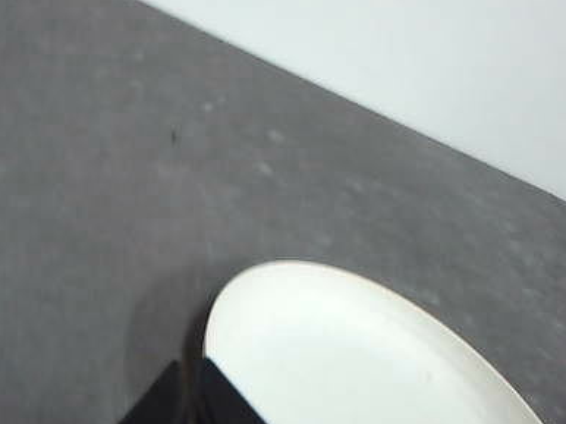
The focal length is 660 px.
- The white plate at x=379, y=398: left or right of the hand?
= right
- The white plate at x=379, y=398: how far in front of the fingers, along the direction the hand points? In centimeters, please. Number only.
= 18.5
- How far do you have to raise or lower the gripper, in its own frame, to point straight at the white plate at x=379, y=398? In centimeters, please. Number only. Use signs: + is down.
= 13.6
